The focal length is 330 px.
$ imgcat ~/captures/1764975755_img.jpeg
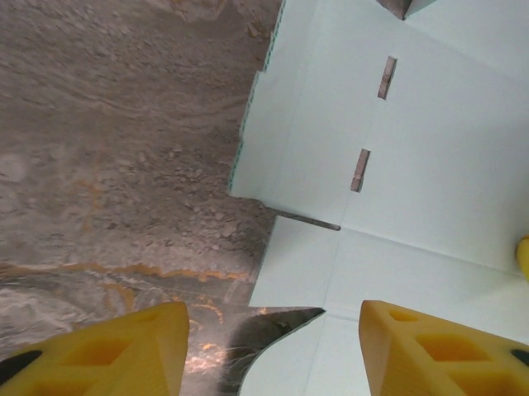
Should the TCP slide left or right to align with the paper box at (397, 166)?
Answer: Right
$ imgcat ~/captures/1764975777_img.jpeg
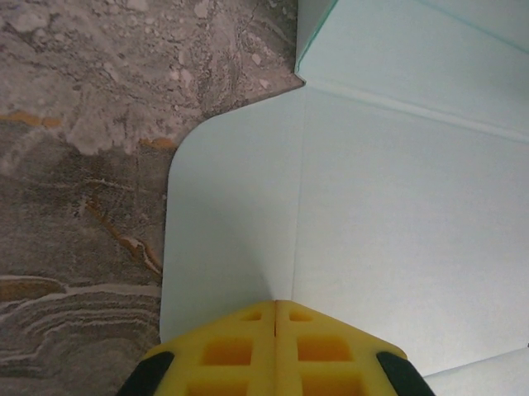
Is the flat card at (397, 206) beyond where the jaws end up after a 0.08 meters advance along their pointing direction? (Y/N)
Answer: N
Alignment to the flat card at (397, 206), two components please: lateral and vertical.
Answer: Right: 0.044 meters, up: 0.019 meters
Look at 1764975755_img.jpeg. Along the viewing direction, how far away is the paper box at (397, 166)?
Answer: About 0.158 meters
